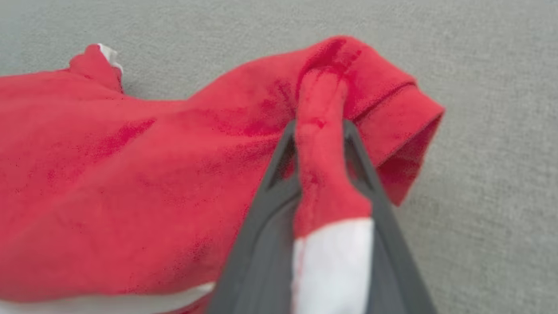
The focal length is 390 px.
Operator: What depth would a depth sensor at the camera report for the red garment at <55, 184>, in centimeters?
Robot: 15.8
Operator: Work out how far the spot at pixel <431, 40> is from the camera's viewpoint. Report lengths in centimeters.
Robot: 23.8
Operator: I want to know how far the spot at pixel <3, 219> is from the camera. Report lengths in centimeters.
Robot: 15.7
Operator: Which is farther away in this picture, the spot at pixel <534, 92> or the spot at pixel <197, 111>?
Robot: spot at pixel <534, 92>
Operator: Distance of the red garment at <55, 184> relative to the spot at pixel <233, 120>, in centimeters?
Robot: 7.8
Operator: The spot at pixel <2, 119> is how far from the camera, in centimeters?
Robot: 17.7
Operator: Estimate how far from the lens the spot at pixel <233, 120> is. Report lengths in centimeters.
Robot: 12.9
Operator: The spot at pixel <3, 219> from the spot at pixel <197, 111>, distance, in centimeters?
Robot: 8.6
